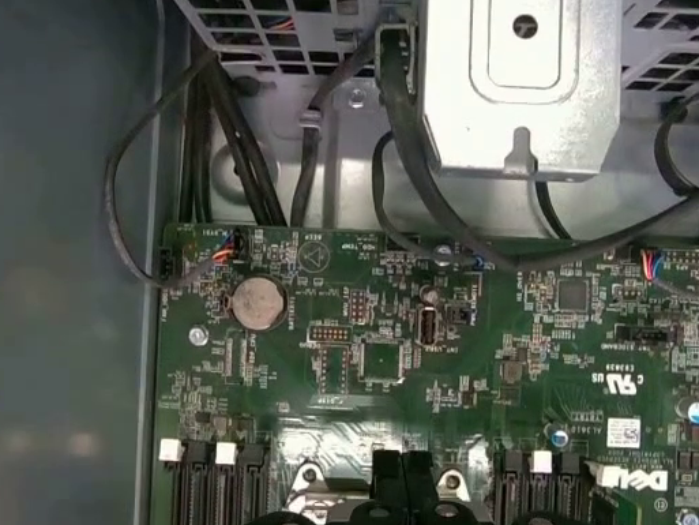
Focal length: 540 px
In this image, the depth of the spot at pixel (534, 274) is roughly 20.9cm.
The direct distance between the spot at pixel (143, 162) and the spot at pixel (534, 274) works out to 15.4cm.
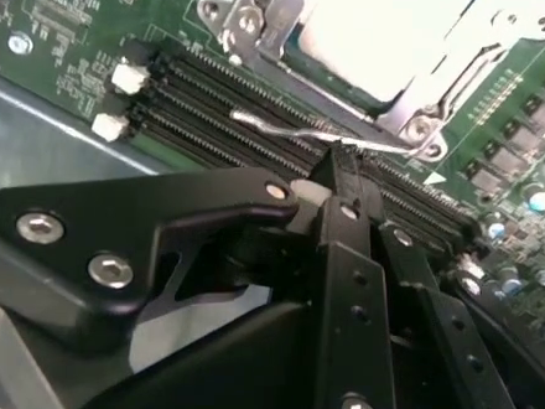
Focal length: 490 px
In this image, the depth of the spot at pixel (207, 347) is roughly 7.2cm.
The direct distance between the spot at pixel (458, 236) and the spot at pixel (207, 347) works out to 15.2cm.
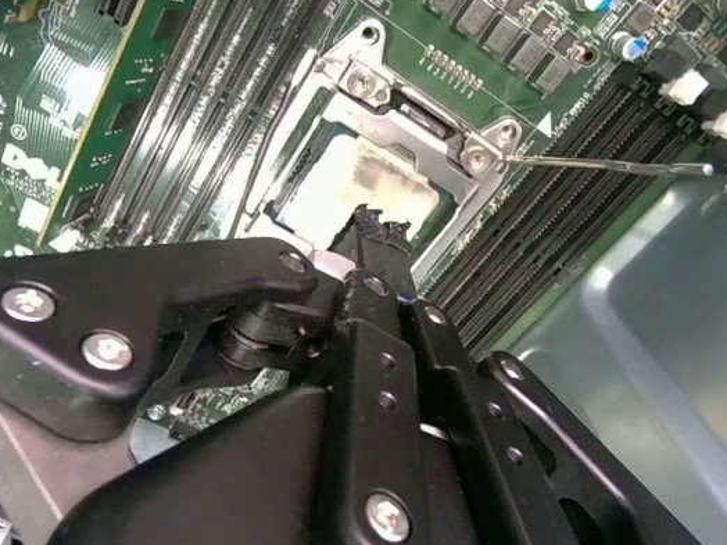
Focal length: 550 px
In this image, the depth of the spot at pixel (464, 376) is roughly 10.1cm.
The direct distance between the spot at pixel (56, 111) and the spot at pixel (390, 61) works out to 10.9cm.
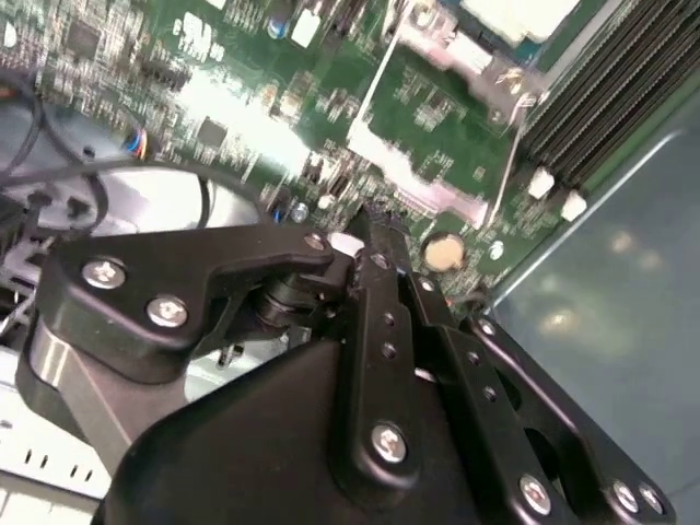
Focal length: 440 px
In this image, the depth of the spot at pixel (293, 307) is roughly 11.1cm.
The direct distance between the spot at pixel (359, 301) and the spot at pixel (266, 280) works out to 2.5cm.
